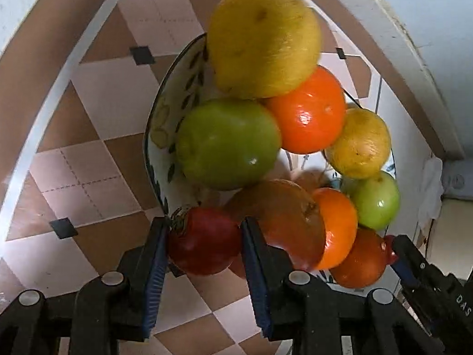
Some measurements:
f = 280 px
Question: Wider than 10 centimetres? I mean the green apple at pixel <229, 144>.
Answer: No.

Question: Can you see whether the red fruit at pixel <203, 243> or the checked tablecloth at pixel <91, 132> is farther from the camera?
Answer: My answer is the checked tablecloth.

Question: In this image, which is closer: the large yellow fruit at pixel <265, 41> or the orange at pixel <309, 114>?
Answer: That's the large yellow fruit.

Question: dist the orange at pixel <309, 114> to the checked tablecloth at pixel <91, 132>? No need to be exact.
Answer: Estimated: 13 centimetres.

